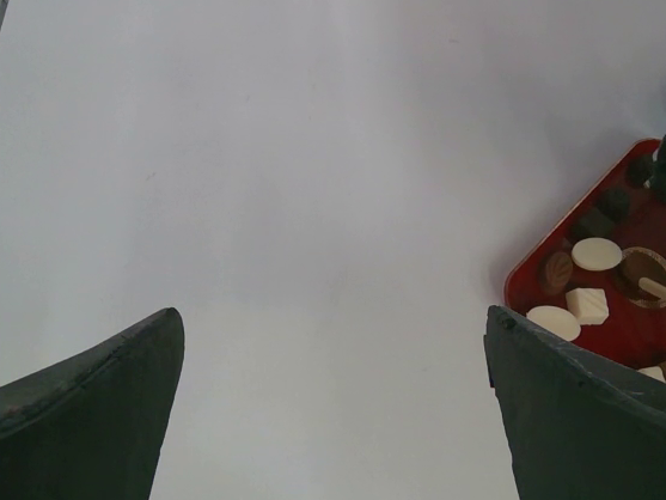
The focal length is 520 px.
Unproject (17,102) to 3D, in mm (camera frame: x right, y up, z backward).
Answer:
(-282, 132, -460)

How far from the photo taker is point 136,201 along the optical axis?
1.398ft

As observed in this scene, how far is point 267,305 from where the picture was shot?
0.396 meters

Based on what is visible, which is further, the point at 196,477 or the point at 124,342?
the point at 196,477

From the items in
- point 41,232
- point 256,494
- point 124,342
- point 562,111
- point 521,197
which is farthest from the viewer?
point 562,111

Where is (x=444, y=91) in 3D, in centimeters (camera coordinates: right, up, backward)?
(10.6, 15.1, -49.0)

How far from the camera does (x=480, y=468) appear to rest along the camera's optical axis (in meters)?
0.357

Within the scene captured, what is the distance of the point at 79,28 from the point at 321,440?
17.49 inches

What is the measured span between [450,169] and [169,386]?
0.368 meters

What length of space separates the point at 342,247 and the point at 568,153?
0.232m

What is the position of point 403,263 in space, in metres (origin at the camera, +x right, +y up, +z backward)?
(0.057, -0.011, -0.416)

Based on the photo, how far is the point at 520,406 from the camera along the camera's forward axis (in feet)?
0.392

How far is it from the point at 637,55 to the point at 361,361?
433 millimetres

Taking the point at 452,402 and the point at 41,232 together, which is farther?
the point at 41,232

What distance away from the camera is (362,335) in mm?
391

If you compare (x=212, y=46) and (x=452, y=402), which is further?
(x=212, y=46)

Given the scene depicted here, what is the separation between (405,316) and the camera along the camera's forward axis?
399 millimetres

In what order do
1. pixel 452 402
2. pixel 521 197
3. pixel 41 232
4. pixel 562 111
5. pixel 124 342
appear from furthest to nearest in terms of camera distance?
pixel 562 111, pixel 521 197, pixel 41 232, pixel 452 402, pixel 124 342

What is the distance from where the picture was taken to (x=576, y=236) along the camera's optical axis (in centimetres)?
42.7

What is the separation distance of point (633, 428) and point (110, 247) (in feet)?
1.320

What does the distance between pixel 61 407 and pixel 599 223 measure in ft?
1.451

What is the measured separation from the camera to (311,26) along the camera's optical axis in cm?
51.4

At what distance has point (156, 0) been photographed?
51.8cm
